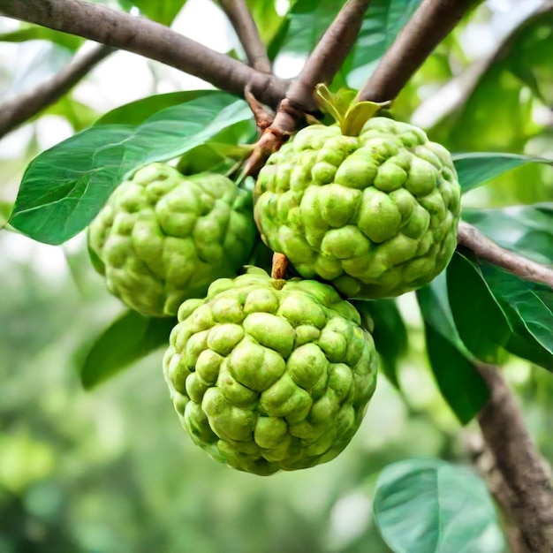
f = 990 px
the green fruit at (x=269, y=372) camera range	376 mm.
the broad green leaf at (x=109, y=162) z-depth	412 mm.
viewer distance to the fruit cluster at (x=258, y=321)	381 mm.
